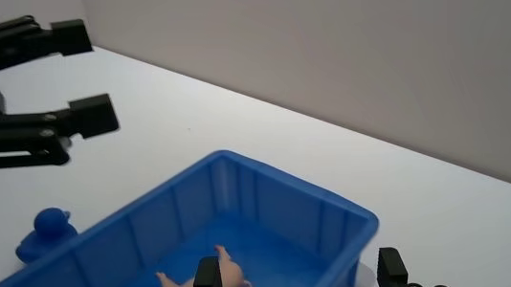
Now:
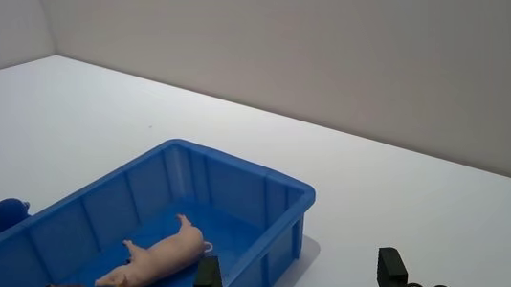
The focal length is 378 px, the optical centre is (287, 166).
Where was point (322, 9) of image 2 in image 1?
[380, 11]
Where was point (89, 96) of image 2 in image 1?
[127, 91]
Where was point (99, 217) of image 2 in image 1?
[143, 234]
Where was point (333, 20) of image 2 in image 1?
[392, 24]
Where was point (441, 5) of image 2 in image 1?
out of view
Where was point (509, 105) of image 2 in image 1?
out of view
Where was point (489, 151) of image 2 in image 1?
out of view
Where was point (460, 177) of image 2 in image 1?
out of view
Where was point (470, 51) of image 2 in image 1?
out of view
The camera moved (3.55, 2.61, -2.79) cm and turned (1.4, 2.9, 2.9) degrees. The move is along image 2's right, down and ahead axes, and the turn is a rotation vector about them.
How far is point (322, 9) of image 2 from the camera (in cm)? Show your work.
Same point in image 1: (380, 11)
Lens distortion: small
Corrected for the turn = (380, 11) rotated by (-1.4, -2.9, -2.9) degrees = (352, 19)
Disparity in x = 352 - 322 = 30 px
Pixels from centre = 352 - 287 = 65 px
Depth = (focal length · move right - pixels from centre · move ahead) / disparity = (378 · 3.55 - 65 · (-2.79)) / 30 = (1341.9 - (-181.35)) / 30 = 1523.25 / 30 = 50.8 cm
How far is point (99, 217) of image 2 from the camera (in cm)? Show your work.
Same point in image 1: (143, 234)
Lens distortion: small
Corrected for the turn = (143, 234) rotated by (-1.4, -2.9, -2.9) degrees = (124, 253)
Disparity in y = 253 - 217 = 36 px
Pixels from centre = 253 - 166 = 87 px
Depth = (focal length · move down - pixels from centre · move ahead) / disparity = (378 · 2.61 - 87 · (-2.79)) / 36 = (986.58 - (-242.73)) / 36 = 1229.31 / 36 = 34.1 cm
